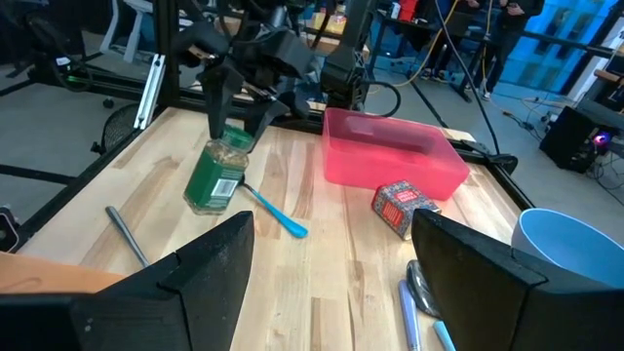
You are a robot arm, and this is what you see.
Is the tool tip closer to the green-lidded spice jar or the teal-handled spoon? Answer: The green-lidded spice jar
